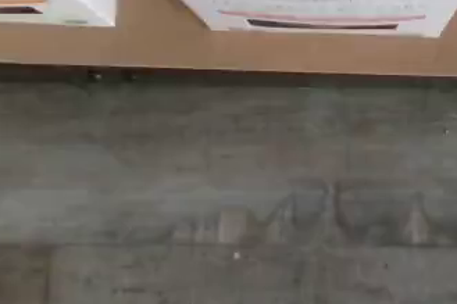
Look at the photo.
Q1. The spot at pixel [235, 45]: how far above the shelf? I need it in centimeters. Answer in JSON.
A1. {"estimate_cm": 0.0}

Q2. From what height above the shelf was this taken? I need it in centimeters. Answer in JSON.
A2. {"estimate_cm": 43.1}

